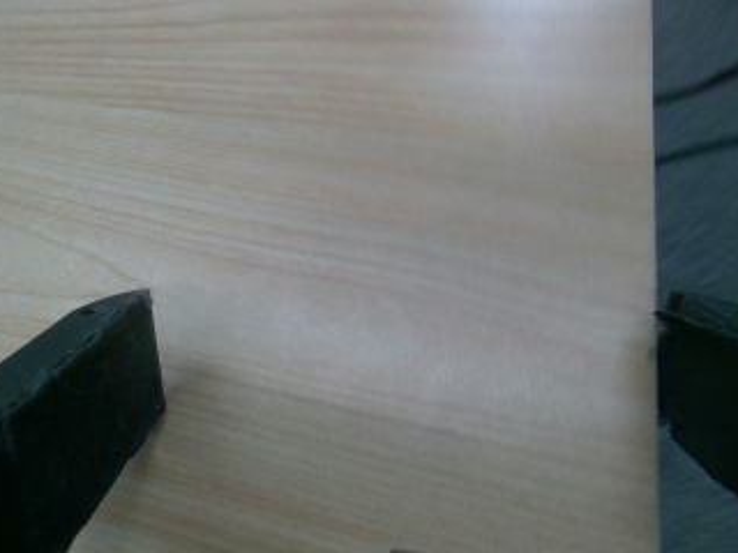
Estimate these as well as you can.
From the viewpoint of this photo, the point at (x=185, y=81) is 14.2 cm away.
The point at (x=227, y=452) appears at a camera distance of 10.0 cm.
The scene depth at the point at (x=130, y=107) is 14.0 cm.
